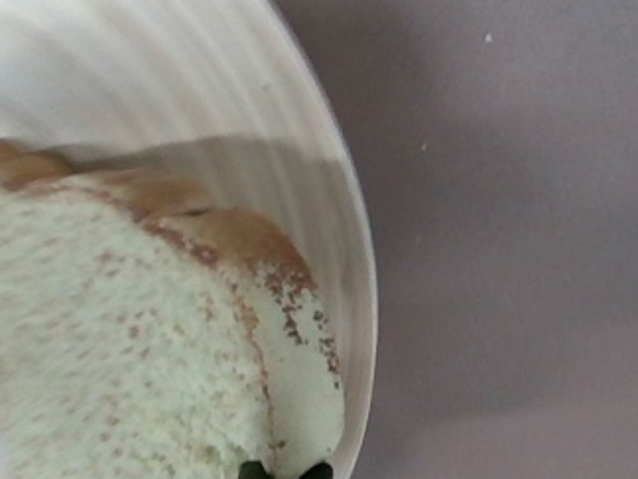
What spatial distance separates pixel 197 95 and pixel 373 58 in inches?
2.08

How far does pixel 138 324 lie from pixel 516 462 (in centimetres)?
16.0

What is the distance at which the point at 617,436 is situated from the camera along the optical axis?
25.6 centimetres

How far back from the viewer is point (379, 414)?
264mm

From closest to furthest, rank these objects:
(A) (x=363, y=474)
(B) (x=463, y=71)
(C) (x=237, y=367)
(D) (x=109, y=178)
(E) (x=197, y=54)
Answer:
(C) (x=237, y=367), (D) (x=109, y=178), (E) (x=197, y=54), (B) (x=463, y=71), (A) (x=363, y=474)

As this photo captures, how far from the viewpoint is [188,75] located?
0.206m

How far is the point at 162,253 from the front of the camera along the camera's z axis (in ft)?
0.508

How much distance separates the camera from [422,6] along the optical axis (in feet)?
0.709

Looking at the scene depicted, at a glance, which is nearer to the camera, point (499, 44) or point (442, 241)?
point (499, 44)

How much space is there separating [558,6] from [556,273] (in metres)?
0.081

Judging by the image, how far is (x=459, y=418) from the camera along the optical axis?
10.30 inches

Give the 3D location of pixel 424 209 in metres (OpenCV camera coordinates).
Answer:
(0.033, -0.009, 0.237)

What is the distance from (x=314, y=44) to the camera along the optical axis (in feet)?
0.734

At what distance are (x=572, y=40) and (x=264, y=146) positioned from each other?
92 mm

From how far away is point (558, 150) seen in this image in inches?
8.87

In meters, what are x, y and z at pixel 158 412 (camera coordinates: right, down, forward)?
(-0.034, 0.037, 0.164)

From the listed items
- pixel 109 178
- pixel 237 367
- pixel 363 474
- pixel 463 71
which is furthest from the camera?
pixel 363 474

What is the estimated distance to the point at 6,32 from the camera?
0.217 m

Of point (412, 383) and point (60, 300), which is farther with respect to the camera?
point (412, 383)

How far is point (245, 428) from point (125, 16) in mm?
115

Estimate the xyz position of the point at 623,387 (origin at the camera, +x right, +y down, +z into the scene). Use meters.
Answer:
(0.101, 0.049, 0.250)

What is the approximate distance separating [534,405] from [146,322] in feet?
0.491

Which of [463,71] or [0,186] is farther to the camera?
[463,71]
